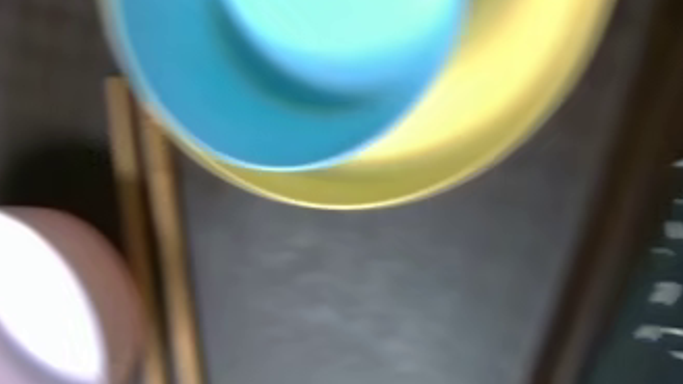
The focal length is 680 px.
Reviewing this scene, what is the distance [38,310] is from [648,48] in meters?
0.29

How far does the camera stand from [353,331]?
278mm

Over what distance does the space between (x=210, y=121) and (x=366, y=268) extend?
0.284ft

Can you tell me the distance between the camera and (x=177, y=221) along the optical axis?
0.29m

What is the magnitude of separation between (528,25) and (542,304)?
0.10m

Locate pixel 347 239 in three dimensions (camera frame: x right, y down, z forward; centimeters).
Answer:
(0.2, 1.9, 27.1)

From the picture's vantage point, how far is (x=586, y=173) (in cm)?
24.0

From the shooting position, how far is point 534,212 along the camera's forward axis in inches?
9.74

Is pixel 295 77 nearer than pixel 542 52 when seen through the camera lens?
No

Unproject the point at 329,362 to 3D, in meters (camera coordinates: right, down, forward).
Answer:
(-0.006, 0.072, 0.284)

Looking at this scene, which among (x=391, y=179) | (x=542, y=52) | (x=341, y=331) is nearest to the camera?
(x=542, y=52)

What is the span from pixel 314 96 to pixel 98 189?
0.12m

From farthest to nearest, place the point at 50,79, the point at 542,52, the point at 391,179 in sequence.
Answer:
the point at 50,79
the point at 391,179
the point at 542,52

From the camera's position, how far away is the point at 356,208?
0.808ft

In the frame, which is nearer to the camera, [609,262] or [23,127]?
[609,262]

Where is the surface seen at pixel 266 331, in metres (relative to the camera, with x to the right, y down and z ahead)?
(-0.033, 0.060, 0.291)

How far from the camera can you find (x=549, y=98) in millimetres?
222

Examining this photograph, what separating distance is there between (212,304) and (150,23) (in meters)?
0.13

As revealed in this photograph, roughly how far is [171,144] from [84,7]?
0.07 meters

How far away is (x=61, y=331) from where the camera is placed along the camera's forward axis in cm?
32.5

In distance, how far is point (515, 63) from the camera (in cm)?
23.4

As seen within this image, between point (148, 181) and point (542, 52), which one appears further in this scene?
point (148, 181)

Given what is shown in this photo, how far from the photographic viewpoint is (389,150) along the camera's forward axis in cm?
25.5
